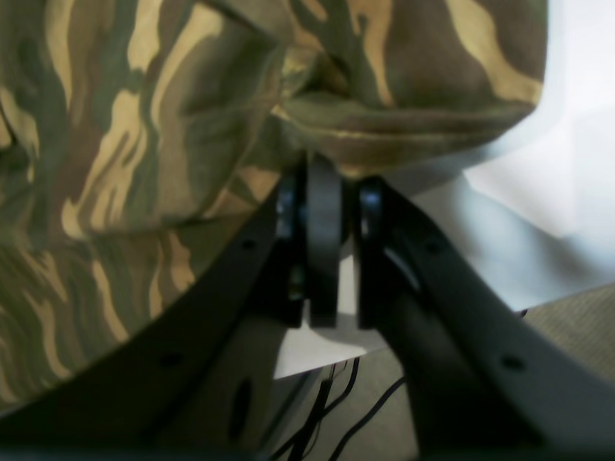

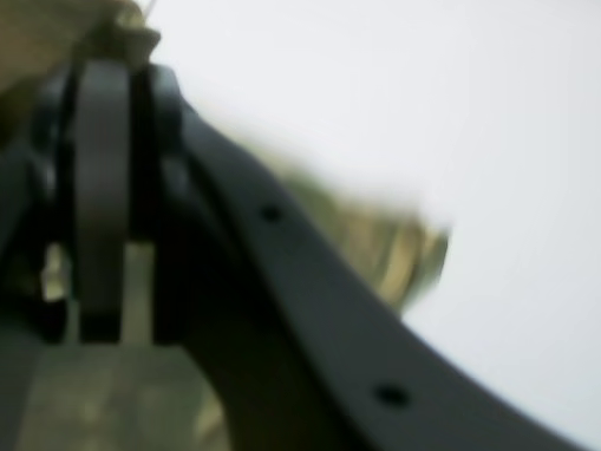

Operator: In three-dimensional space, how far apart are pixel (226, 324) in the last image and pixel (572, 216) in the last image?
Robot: Roughly 0.279 meters.
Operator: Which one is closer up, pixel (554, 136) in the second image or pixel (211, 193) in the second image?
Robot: Pixel (211, 193) in the second image.
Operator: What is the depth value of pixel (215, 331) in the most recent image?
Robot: Roughly 0.086 meters.
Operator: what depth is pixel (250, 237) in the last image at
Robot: Roughly 0.077 meters.
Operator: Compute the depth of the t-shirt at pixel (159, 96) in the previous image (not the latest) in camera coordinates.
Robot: Roughly 0.130 meters.
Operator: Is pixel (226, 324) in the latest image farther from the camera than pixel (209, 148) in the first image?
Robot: No.
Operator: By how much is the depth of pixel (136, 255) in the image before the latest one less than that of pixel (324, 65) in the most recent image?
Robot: 0.076 meters.
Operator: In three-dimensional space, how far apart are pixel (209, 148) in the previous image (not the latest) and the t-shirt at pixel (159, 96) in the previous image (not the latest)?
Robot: Roughly 0.024 meters.
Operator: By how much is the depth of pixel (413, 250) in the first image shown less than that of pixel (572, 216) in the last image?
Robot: 0.253 meters.
